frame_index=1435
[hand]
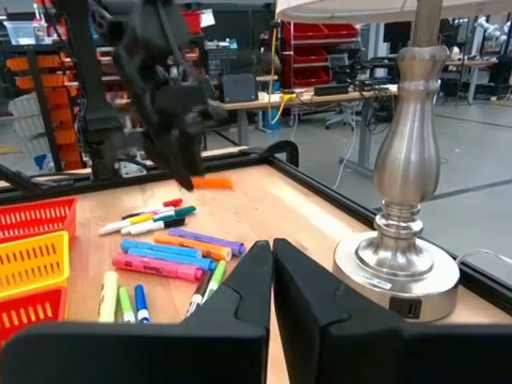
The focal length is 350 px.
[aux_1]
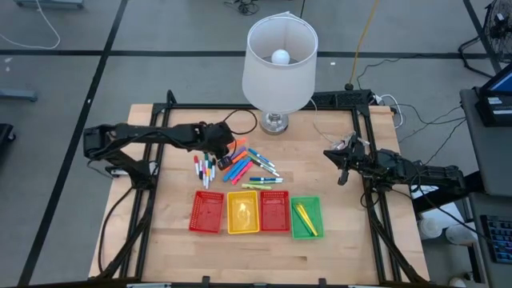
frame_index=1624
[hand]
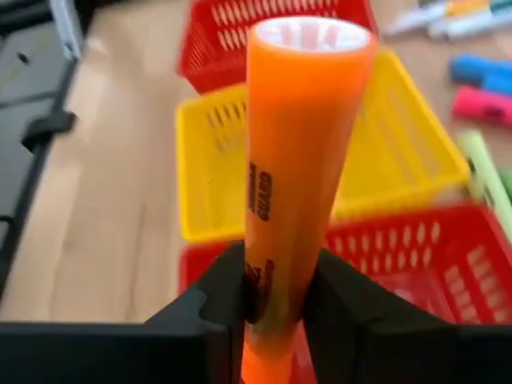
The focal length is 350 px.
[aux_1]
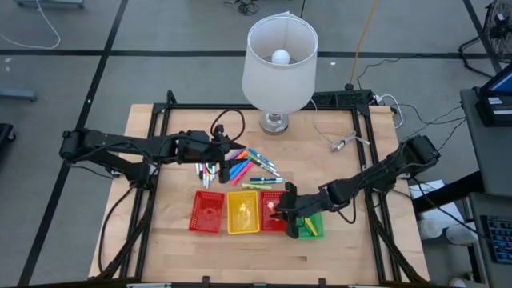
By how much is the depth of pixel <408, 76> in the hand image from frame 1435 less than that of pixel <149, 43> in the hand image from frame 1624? 88 millimeters
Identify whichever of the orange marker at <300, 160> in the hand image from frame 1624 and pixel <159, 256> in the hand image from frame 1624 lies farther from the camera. pixel <159, 256> in the hand image from frame 1624
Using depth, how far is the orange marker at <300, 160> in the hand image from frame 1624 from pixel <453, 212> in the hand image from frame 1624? ~145 millimeters
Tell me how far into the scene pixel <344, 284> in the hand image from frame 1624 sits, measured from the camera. ~75 millimeters
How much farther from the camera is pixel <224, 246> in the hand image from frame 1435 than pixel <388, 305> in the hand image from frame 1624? 387 millimeters
